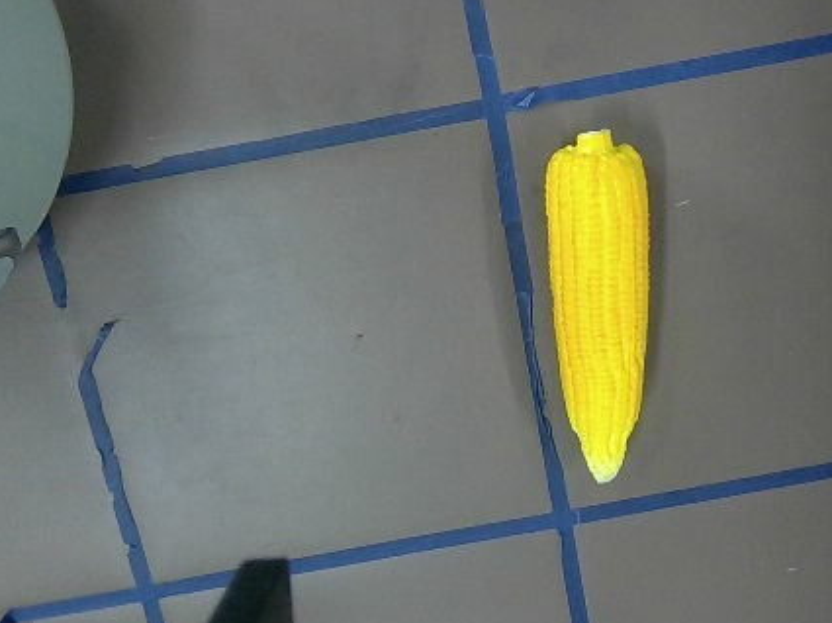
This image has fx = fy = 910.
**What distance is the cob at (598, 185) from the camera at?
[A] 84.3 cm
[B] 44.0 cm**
[B]

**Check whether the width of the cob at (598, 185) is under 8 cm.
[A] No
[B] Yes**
[B]

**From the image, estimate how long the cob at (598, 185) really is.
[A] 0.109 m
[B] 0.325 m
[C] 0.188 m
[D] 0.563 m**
[C]

